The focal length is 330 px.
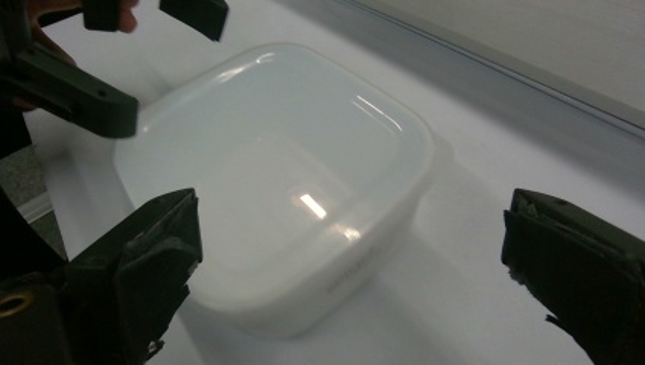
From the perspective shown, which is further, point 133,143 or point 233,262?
point 133,143

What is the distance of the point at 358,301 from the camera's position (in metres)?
0.161

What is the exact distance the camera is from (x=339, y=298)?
0.163 metres

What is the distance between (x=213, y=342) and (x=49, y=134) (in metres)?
0.224

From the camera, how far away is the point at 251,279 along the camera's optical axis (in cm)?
17.3

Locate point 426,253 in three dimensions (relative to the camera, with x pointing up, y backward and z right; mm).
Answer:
(-37, -170, 54)

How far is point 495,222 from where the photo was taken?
17.5 cm

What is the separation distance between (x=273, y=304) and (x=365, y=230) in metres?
0.062

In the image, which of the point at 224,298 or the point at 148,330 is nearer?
the point at 148,330

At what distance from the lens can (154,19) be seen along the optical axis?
0.350 meters

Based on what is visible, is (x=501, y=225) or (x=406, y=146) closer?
(x=501, y=225)

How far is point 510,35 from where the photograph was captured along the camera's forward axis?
0.226 m

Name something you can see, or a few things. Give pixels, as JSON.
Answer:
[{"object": "container", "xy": [282, 168]}]

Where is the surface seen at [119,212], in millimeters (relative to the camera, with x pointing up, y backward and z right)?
(-19, -209, -129)

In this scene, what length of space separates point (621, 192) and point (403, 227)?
117 mm

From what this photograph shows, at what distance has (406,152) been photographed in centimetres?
20.7

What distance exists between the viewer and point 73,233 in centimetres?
20.4

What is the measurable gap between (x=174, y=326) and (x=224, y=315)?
26 mm
